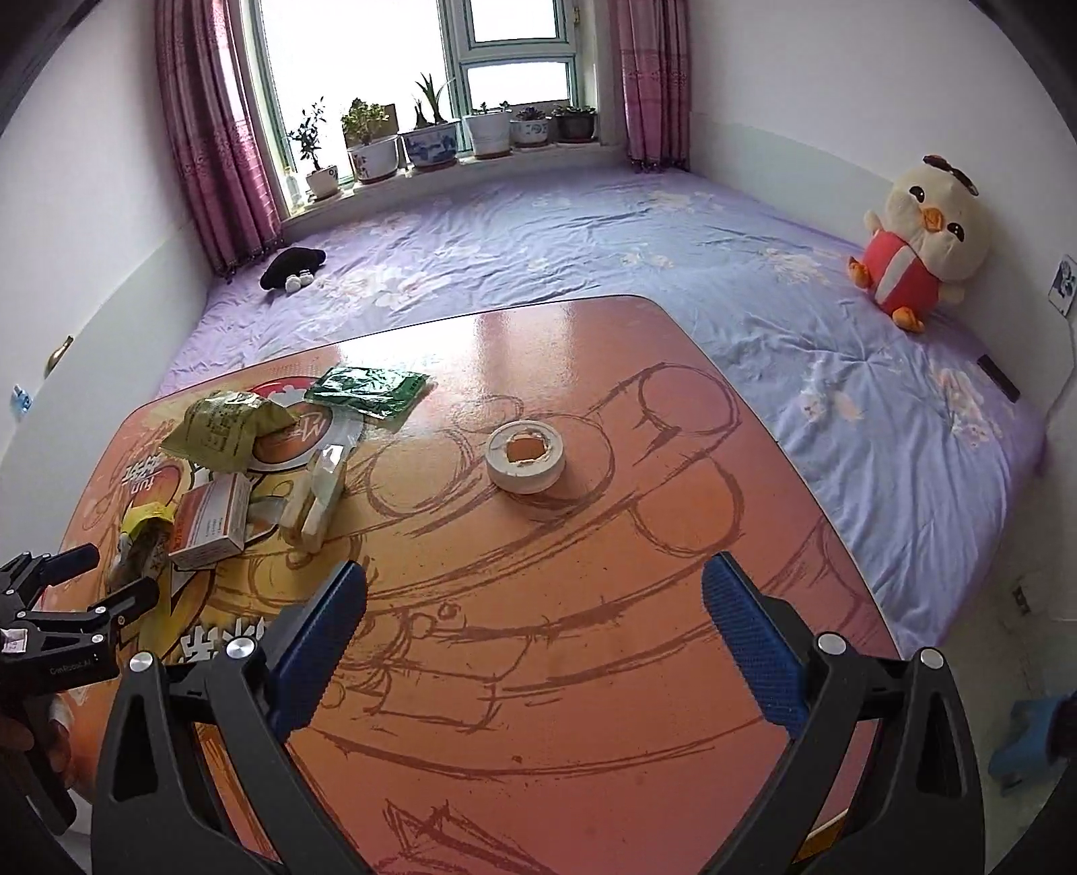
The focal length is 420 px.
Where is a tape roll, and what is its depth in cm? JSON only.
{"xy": [525, 451], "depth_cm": 20.4}
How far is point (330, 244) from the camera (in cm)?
125.3
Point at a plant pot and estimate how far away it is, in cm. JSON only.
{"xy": [488, 128], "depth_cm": 132.6}
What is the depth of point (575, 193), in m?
1.374
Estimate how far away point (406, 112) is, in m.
1.247
